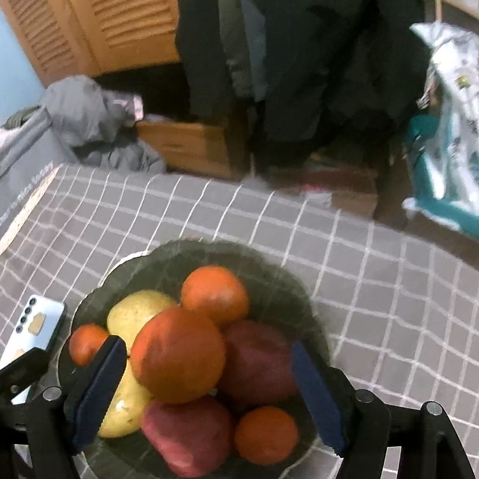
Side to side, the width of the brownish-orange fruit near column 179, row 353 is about 6.0 cm.
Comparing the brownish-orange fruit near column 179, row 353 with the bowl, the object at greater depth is the bowl.
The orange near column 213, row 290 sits 21.7 cm from the camera.
